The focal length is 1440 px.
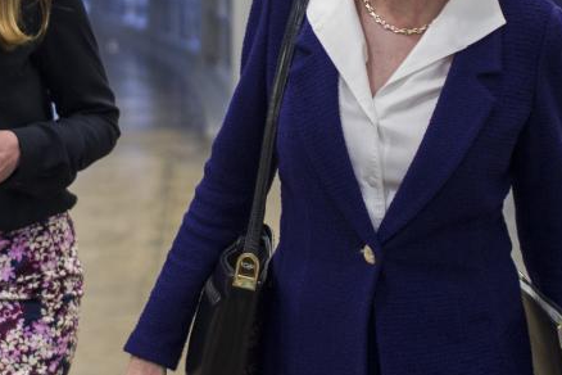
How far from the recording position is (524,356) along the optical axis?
215 centimetres

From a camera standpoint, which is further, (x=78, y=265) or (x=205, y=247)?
(x=78, y=265)

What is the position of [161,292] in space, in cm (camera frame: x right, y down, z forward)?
(-18, 16, 219)

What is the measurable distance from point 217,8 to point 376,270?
14.2m

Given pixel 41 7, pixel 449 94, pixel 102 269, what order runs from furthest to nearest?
pixel 102 269 → pixel 41 7 → pixel 449 94

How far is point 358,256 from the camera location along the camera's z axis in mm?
2041

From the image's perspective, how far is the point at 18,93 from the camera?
8.51 feet

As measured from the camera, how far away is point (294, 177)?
208cm

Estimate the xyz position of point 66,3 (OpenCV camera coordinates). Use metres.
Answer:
(-0.40, -0.34, 2.66)

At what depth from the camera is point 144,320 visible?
2.20m

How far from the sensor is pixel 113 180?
9.28 metres

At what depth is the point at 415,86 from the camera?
205 centimetres

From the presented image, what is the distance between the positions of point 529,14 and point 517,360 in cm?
50

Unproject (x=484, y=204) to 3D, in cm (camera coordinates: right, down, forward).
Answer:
(29, 2, 205)

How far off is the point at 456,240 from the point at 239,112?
0.38 metres

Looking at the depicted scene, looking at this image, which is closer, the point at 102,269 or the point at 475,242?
the point at 475,242

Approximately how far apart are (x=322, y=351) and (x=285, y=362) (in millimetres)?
80

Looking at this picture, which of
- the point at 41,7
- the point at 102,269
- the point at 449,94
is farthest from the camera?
the point at 102,269

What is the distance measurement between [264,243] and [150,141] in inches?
358

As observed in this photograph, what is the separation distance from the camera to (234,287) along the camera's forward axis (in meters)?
2.08

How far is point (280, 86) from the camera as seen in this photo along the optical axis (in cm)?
211

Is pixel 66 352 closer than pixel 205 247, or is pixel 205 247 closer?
pixel 205 247

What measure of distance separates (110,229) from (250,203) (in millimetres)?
5517
